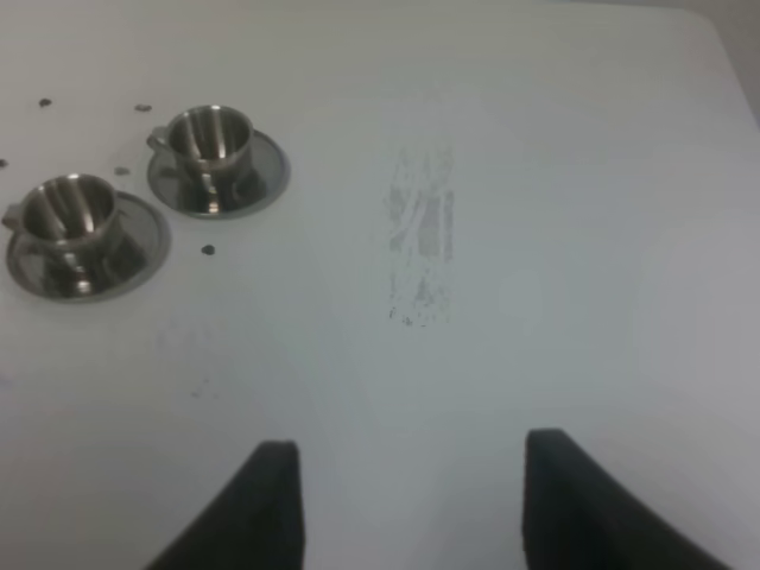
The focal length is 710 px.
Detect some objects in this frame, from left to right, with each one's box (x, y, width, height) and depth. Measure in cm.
1. metal cup: [2, 173, 122, 121]; 45.2 cm
2. metal saucer: [6, 192, 164, 111]; 45.7 cm
3. metal saucer: [147, 132, 142, 88]; 49.8 cm
4. metal cup: [147, 106, 108, 108]; 49.1 cm

